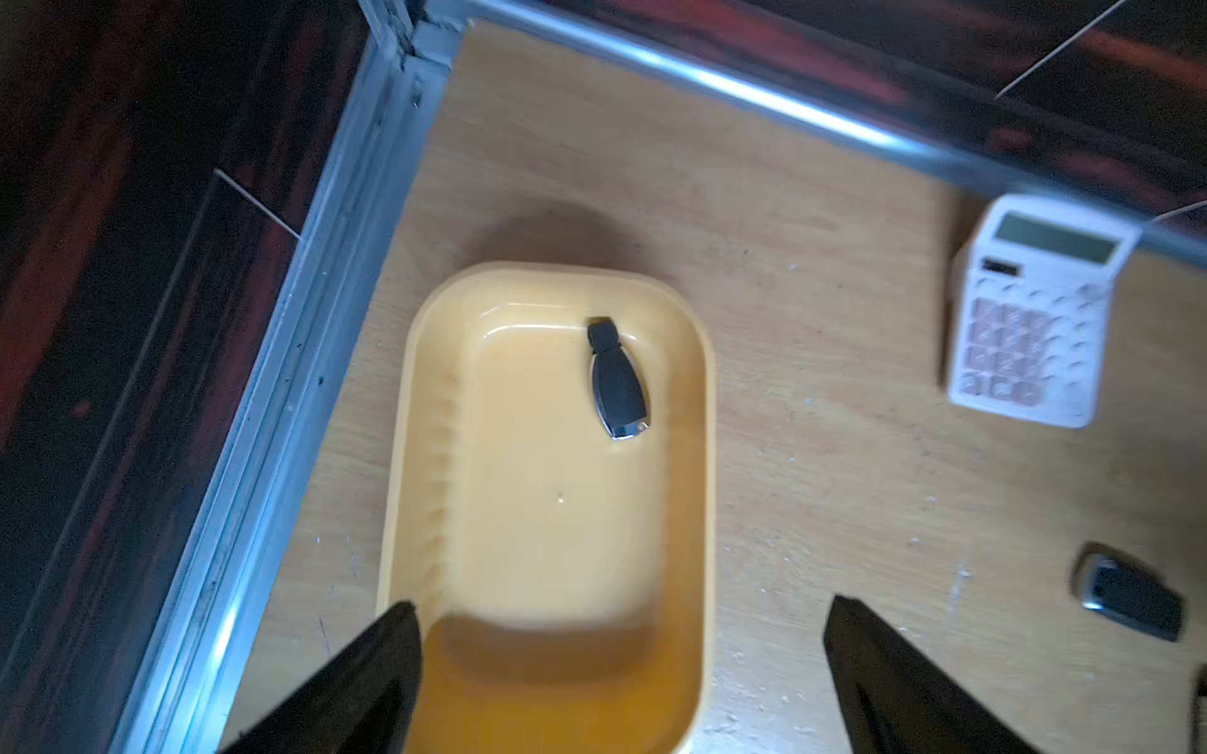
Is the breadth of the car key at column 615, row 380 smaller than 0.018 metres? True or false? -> false
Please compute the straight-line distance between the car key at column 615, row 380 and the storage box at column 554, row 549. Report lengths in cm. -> about 11.0 centimetres
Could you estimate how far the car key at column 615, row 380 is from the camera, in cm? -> about 28.0 centimetres
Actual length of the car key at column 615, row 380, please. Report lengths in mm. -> about 79 millimetres
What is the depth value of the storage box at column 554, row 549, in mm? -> about 274 millimetres
